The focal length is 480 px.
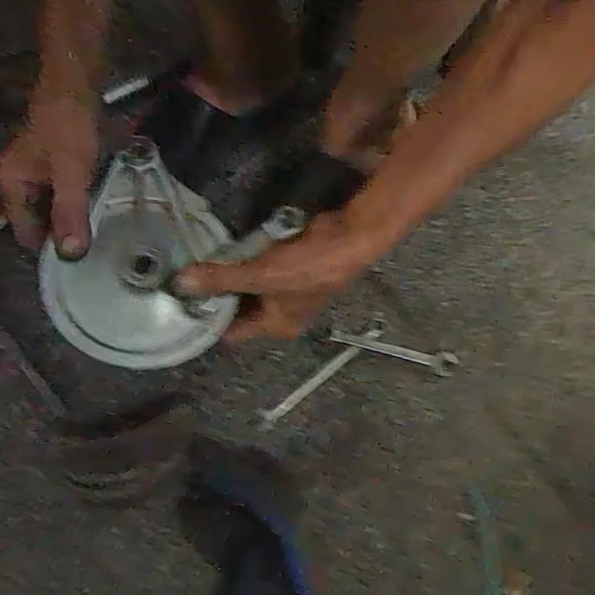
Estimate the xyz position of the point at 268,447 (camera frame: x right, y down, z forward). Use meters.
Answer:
(-0.022, 0.115, 0.369)

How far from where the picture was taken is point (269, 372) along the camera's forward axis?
1.285 ft

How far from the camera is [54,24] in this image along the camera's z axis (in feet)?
1.006

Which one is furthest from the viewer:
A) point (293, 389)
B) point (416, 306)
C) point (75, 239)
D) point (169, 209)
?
point (416, 306)

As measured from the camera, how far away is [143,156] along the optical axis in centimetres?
34.6

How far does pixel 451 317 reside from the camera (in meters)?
0.426

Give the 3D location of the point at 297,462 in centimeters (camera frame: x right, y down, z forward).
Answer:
(0.0, 12.6, 36.7)

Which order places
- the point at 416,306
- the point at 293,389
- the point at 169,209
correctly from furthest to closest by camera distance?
the point at 416,306 > the point at 293,389 > the point at 169,209

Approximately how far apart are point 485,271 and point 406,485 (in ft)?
0.681

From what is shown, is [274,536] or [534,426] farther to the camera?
[534,426]

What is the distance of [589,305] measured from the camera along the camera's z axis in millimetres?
436

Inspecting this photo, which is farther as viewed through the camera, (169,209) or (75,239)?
(169,209)

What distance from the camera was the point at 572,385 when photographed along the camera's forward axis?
40.7cm

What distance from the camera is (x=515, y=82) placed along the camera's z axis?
0.261 m

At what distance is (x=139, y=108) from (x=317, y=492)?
1.021 ft

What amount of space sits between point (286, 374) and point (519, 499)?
7.94 inches

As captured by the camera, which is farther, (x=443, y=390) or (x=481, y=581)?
(x=443, y=390)

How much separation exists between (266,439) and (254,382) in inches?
1.82

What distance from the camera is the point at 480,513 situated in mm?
358

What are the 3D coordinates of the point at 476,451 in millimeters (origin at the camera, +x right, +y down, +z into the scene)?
(141, 121, 377)

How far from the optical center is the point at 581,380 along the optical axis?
16.08 inches

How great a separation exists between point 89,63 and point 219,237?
0.143 metres

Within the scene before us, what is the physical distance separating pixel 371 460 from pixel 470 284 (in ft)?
0.607
